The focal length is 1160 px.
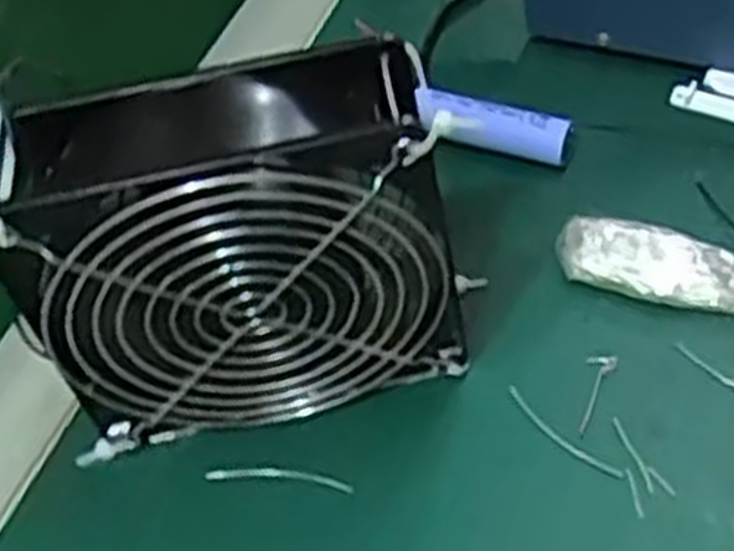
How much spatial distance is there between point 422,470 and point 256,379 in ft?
0.196

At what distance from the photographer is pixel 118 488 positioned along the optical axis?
1.285ft

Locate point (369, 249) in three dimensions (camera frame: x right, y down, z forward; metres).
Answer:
(0.001, -0.008, 0.336)

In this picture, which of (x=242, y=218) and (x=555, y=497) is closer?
(x=242, y=218)

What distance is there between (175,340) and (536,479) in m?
0.119

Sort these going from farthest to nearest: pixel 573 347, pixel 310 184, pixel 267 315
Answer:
pixel 573 347 > pixel 267 315 > pixel 310 184

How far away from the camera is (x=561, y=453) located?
1.225 ft

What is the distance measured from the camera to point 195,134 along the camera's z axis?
337 mm

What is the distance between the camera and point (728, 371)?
0.378 m

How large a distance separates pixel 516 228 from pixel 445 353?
0.206 ft

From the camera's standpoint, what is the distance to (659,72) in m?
0.461

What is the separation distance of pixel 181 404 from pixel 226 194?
0.298 ft

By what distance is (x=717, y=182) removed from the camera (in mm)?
421

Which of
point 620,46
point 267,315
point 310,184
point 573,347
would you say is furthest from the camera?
point 620,46

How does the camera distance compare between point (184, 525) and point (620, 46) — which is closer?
point (184, 525)

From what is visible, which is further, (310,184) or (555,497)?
(555,497)

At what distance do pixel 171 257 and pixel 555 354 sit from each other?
13.7cm

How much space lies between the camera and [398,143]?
308 mm

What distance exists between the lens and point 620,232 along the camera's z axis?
1.331 feet

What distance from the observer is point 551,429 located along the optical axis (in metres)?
0.379

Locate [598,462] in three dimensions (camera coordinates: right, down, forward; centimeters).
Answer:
(7.4, 5.9, 36.9)

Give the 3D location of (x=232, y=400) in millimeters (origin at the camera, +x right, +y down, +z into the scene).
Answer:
(-41, 39, 382)

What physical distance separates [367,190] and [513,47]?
7.68 inches
